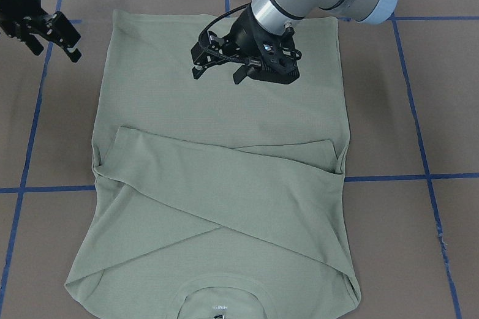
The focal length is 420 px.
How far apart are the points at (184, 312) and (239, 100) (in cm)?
42.8
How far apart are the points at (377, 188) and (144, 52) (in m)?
0.58
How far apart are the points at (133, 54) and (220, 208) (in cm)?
40.4
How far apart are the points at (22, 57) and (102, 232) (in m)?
0.45
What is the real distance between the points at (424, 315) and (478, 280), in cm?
12.6
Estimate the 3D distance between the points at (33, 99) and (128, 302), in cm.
46.5
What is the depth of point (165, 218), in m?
0.80
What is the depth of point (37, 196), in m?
0.81
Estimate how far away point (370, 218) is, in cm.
81.6
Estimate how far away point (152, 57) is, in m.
0.94
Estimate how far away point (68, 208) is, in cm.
80.0
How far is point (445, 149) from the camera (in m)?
0.89
